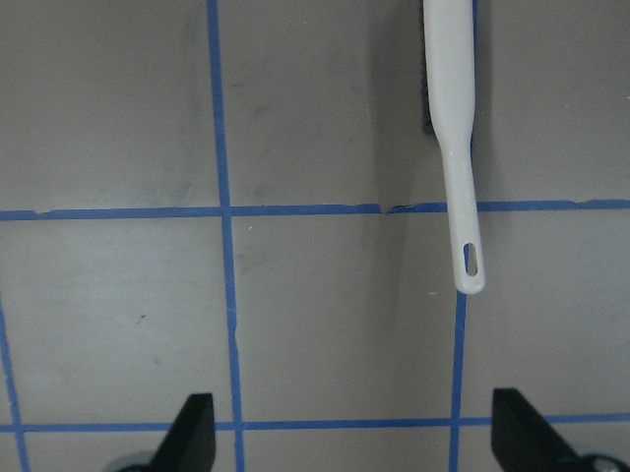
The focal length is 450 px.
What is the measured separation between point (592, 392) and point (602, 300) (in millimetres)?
107

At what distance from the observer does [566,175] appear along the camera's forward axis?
1.465 ft

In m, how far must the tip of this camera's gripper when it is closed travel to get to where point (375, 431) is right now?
0.382

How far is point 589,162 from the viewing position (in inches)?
17.49

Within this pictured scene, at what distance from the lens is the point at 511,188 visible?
44.9 cm

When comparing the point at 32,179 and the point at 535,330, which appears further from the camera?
the point at 535,330

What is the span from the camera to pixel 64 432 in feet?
1.645

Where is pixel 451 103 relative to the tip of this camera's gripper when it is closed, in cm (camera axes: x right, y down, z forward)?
(9.8, -16.8, 22.0)

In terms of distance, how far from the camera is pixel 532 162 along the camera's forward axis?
1.456 feet

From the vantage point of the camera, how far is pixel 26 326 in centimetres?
47.7

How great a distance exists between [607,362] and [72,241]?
1.888 ft

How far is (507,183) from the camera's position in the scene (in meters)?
0.448

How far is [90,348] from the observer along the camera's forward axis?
482mm

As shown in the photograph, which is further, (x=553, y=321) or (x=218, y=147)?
(x=553, y=321)

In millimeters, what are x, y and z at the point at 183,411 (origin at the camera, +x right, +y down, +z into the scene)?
(-40, 52, 131)

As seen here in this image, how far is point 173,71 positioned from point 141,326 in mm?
261

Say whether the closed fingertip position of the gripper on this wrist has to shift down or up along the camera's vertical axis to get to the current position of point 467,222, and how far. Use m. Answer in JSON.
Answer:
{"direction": "up", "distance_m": 0.069}

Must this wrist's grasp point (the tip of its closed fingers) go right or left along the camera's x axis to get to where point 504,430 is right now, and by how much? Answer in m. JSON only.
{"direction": "right", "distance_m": 0.045}

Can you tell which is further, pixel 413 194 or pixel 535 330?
pixel 535 330

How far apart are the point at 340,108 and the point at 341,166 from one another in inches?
2.16

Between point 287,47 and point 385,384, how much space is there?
1.175 ft

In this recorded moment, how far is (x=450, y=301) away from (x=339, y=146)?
0.197 m

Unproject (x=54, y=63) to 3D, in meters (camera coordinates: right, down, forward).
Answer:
(-0.249, -0.159, 0.424)

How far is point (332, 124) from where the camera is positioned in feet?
1.433

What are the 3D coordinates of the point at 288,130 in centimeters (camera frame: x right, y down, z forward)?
(-3.1, -9.9, 43.8)
